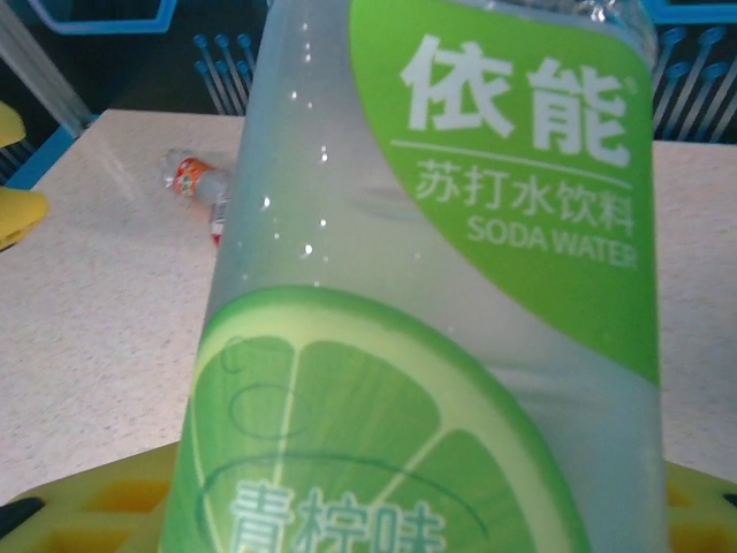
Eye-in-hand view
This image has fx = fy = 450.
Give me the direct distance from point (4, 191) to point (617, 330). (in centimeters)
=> Close to 37.1 centimeters.
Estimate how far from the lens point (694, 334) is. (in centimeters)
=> Maybe 42.6 centimeters.
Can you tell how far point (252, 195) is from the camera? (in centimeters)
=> It's roughly 6.4 centimeters from the lens.
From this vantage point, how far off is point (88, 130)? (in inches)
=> Roughly 31.3 inches from the viewpoint.
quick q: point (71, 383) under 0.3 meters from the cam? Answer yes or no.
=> No.
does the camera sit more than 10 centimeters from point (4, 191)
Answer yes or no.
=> Yes.
